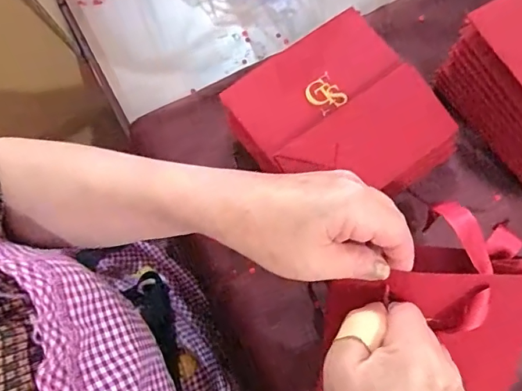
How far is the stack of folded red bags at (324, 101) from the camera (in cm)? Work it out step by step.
Endpoints: (292, 44), (399, 190)
Real size ≈ 15.4 cm
Size in the image = √((399 − 292)² + (190 − 44)²) = 181 px
Focal length ≈ 460 px
Distance from the camera = focal length × real size ÷ size in the image = 460 × 15.4 ÷ 181 = 39.1 cm
